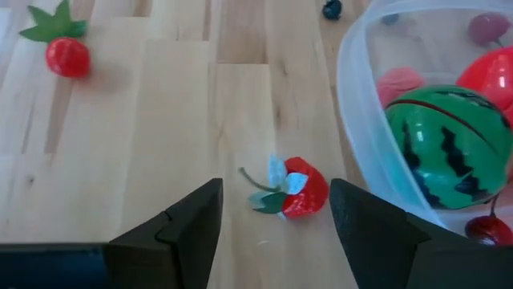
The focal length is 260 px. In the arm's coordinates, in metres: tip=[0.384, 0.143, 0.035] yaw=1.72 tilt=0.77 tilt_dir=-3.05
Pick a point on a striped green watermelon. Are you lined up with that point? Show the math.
Striped green watermelon: pixel (449, 152)
Spot straight below the gripper: (274, 205)
Error right in the picture ≈ 0.071 m
Error up in the picture ≈ 0.016 m
Picture right, in the arm's axes = (cos(yaw), sin(yaw)) = (cos(1.72), sin(1.72)) = (-0.149, 0.989)
Picture up, in the arm's axes = (-sin(yaw), cos(yaw)) = (-0.989, -0.149)
Move = error right · picture right + error up · picture up = 0.071 · (-0.149, 0.989) + 0.016 · (-0.989, -0.149) = (-0.026, 0.068) m
Target = tip + move = (0.384, 0.143) + (-0.026, 0.068) = (0.358, 0.211) m
Distance to move = √((-0.026)² + 0.068²) = 0.073 m
Lined up (within 0.02 m)? 0.073 ≥ 0.02, so no
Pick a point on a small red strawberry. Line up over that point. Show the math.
Small red strawberry: pixel (304, 191)
Spot straight below the gripper: (274, 205)
Error right in the picture ≈ 0.014 m
Error up in the picture ≈ 0.006 m
Picture right, in the arm's axes = (cos(yaw), sin(yaw)) = (cos(1.72), sin(1.72)) = (-0.149, 0.989)
Picture up, in the arm's axes = (-sin(yaw), cos(yaw)) = (-0.989, -0.149)
Move = error right · picture right + error up · picture up = 0.014 · (-0.149, 0.989) + 0.006 · (-0.989, -0.149) = (-0.008, 0.013) m
Target = tip + move = (0.384, 0.143) + (-0.008, 0.013) = (0.376, 0.156) m
Distance to move = √((-0.008)² + 0.013²) = 0.015 m
Lined up to begin with (within 0.02 m)? 0.015 < 0.02, so yes
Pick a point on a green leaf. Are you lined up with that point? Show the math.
Green leaf: pixel (54, 26)
Spot straight below the gripper: (274, 205)
Error right in the picture ≈ -0.151 m
Error up in the picture ≈ 0.123 m
Picture right, in the arm's axes = (cos(yaw), sin(yaw)) = (cos(1.72), sin(1.72)) = (-0.149, 0.989)
Picture up, in the arm's axes = (-sin(yaw), cos(yaw)) = (-0.989, -0.149)
Move = error right · picture right + error up · picture up = -0.151 · (-0.149, 0.989) + 0.123 · (-0.989, -0.149) = (-0.099, -0.168) m
Target = tip + move = (0.384, 0.143) + (-0.099, -0.168) = (0.285, -0.025) m
Distance to move = √((-0.099)² + (-0.168)²) = 0.195 m
Lined up (within 0.02 m)? 0.195 ≥ 0.02, so no
